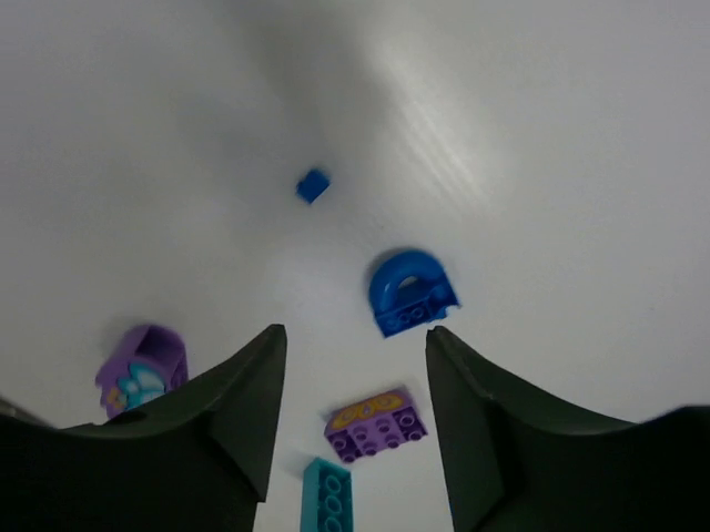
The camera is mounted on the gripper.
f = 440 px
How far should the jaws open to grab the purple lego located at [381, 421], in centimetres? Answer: 3.4 centimetres
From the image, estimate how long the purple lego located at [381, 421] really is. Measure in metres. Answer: 0.059 metres
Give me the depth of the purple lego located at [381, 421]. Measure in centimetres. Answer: 28.1 centimetres
